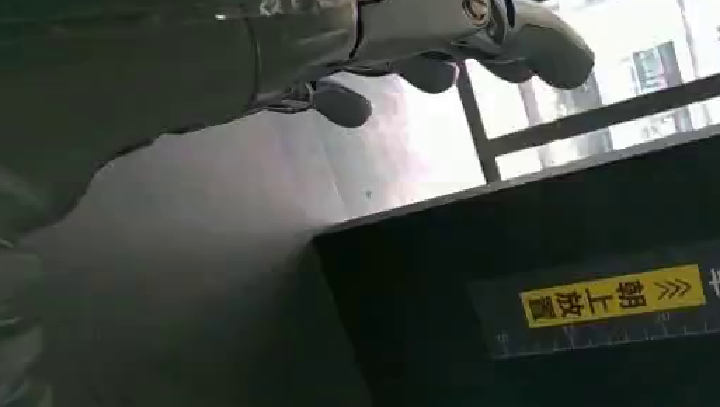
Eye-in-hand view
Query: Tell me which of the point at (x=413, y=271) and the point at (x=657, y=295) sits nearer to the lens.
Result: the point at (x=657, y=295)
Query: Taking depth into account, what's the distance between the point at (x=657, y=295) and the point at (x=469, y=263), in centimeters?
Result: 10.3 cm
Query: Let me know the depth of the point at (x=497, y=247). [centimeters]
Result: 32.7 cm
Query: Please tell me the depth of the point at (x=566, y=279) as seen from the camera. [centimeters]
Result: 31.0 cm
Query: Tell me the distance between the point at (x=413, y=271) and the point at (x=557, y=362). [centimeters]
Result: 9.8 cm
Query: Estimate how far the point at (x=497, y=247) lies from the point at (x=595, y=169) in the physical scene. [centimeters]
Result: 6.9 cm
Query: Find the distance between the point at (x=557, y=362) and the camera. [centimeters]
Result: 32.1 cm
